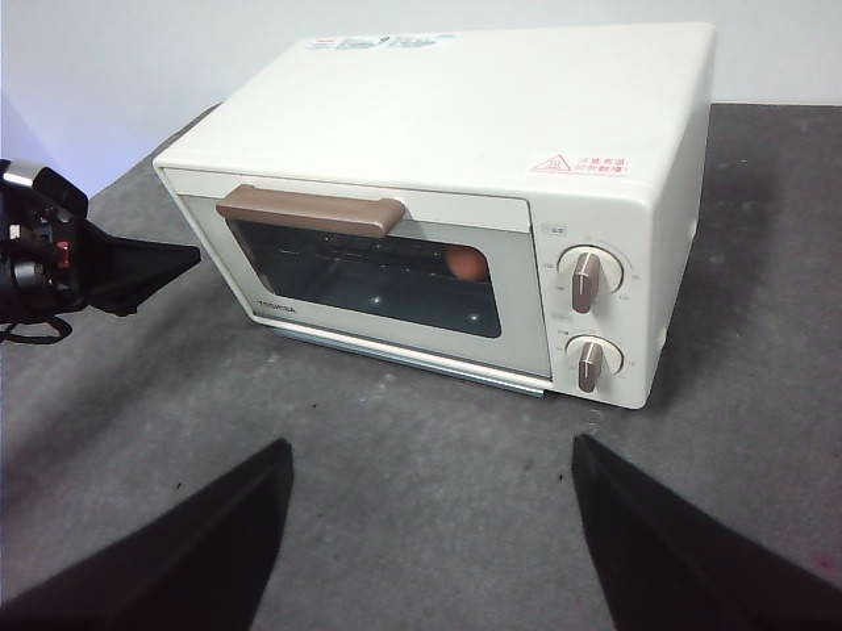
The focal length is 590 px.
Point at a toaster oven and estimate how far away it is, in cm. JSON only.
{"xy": [463, 204], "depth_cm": 34.2}
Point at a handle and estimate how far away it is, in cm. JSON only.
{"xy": [361, 217], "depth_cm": 35.5}
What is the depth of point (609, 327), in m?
0.363
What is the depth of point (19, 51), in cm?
104.2
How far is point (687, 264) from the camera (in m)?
0.537
